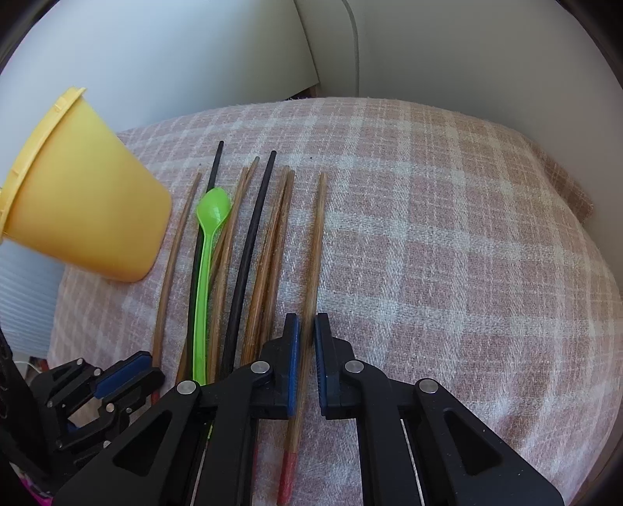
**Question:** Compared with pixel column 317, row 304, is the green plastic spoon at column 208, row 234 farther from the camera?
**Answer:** Yes

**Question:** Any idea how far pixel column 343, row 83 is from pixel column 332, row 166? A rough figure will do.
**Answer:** 314 mm

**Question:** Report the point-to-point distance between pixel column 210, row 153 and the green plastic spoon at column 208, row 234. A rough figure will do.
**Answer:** 90 mm

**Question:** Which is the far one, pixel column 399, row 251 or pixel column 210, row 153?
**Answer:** Pixel column 210, row 153

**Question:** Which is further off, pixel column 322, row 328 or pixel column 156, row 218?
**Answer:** Pixel column 156, row 218

